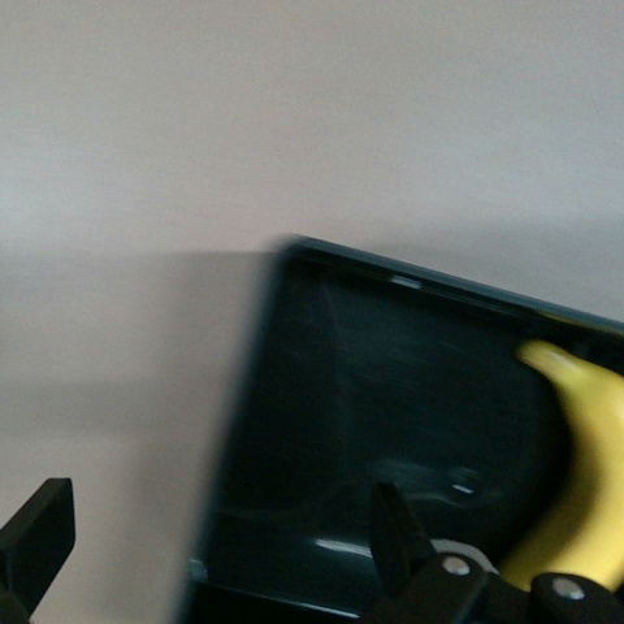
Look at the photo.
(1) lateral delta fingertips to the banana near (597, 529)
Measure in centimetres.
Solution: 19.8 to the right
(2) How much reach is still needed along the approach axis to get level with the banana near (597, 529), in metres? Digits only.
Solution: 0.104
